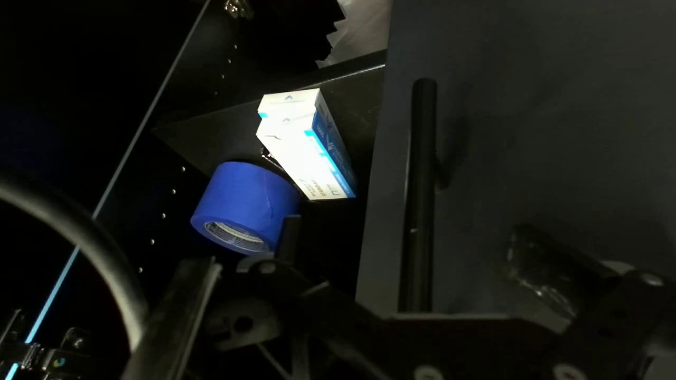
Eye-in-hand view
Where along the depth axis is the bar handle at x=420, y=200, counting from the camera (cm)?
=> 14.8 cm.
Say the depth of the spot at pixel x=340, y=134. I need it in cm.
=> 37.8 cm.
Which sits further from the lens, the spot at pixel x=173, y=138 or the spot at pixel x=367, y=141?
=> The spot at pixel x=173, y=138.
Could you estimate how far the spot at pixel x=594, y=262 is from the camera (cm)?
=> 11.9 cm.
